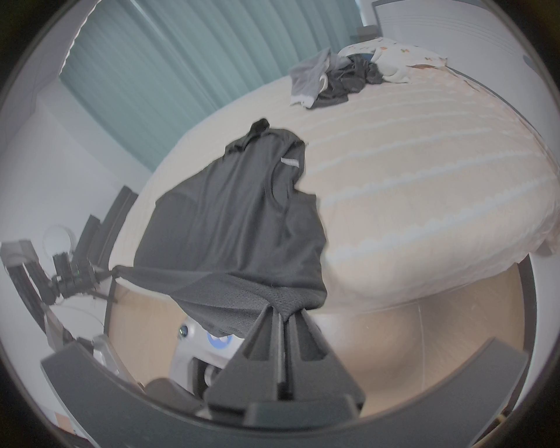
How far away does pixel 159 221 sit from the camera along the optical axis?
419 millimetres

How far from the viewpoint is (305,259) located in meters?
0.166

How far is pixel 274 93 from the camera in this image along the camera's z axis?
2.103 ft

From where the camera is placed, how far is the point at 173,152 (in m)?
0.984

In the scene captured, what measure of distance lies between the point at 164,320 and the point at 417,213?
134.3 cm

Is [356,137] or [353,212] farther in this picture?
[356,137]

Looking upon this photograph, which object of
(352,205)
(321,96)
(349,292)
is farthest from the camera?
(321,96)

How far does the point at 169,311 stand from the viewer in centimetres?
80.1

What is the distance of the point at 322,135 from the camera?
0.952 ft

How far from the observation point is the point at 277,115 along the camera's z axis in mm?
443

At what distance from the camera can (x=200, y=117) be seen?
1.447 meters

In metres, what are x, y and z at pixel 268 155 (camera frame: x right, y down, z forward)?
(-0.024, -0.150, 0.314)

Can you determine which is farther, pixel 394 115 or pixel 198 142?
pixel 198 142

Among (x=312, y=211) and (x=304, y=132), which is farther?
(x=304, y=132)

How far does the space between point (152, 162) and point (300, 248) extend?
290.1cm

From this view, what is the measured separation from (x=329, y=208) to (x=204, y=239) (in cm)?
23.3

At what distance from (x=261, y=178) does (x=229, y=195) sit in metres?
0.076

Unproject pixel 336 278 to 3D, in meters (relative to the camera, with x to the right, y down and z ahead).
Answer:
(0.069, 0.066, 0.171)

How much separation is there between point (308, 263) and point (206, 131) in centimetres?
98.9

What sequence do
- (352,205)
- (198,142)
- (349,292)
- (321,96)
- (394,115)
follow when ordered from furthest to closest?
(198,142), (321,96), (394,115), (352,205), (349,292)

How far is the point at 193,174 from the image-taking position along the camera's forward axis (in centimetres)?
48.4

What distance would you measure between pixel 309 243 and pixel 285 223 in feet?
0.151

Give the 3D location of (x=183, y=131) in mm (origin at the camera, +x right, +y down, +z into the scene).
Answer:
(-1249, -1195, 1560)
